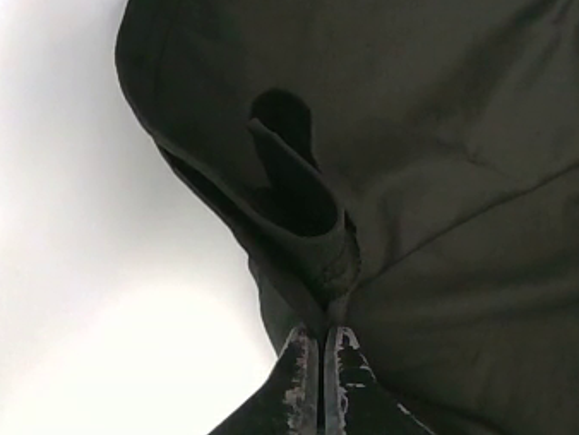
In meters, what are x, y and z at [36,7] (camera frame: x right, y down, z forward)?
(-0.098, -0.081, 0.269)

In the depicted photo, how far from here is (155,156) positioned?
28.5cm

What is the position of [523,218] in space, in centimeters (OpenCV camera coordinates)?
(10.9, 0.0, 30.5)

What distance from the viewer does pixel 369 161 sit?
0.920ft

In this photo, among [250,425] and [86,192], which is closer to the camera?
[250,425]

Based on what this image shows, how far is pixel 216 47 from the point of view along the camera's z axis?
10.17 inches

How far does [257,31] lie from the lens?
262 millimetres

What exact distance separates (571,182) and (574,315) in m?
0.07

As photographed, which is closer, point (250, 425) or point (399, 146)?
point (250, 425)

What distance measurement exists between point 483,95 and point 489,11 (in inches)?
1.46

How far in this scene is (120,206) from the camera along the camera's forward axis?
28.4 centimetres

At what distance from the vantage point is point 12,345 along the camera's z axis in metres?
0.28

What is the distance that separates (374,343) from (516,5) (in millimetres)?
162

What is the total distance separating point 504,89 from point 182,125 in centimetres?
14.0

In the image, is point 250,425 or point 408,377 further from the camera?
point 408,377

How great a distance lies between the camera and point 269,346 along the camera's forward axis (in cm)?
30.9

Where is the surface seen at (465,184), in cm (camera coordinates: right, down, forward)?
(7.9, -1.5, 29.5)

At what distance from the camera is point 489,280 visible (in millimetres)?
304

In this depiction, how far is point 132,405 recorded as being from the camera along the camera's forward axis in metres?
0.30

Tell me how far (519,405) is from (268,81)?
197 mm
